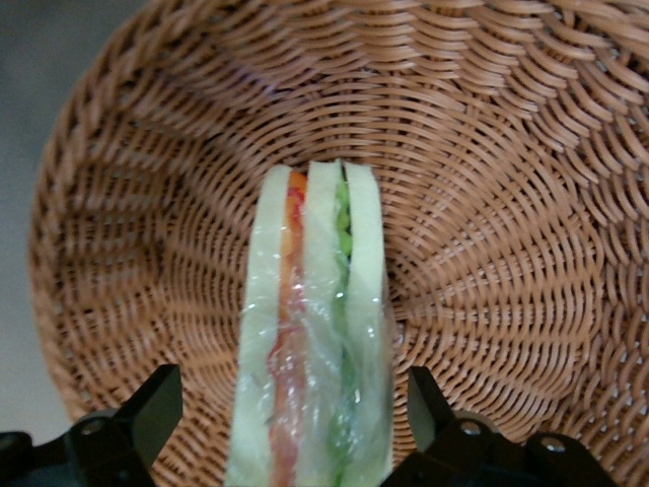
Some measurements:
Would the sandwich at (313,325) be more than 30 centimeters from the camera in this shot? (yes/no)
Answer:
No
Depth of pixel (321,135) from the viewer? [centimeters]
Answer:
17.7 centimeters
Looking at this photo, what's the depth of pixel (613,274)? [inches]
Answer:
6.6 inches
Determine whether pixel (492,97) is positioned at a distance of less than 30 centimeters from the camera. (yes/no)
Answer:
Yes
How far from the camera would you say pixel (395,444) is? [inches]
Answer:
7.0 inches
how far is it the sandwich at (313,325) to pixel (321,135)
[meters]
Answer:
0.090 meters
